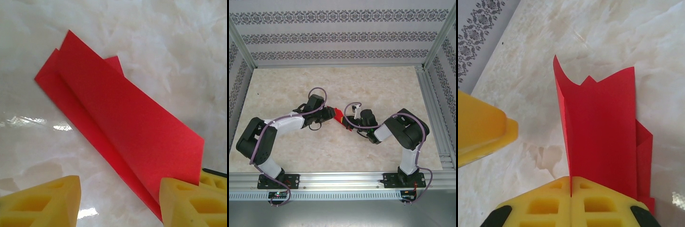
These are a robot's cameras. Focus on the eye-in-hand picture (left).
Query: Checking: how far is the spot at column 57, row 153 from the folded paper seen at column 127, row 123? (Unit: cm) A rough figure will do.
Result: 6 cm
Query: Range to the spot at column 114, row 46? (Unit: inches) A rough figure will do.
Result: 6 in
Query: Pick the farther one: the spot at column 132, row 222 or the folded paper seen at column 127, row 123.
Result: the spot at column 132, row 222
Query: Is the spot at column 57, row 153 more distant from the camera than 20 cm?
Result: nope
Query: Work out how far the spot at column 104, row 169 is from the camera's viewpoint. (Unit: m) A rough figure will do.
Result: 0.16 m
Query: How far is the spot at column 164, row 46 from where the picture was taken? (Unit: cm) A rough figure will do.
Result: 19 cm
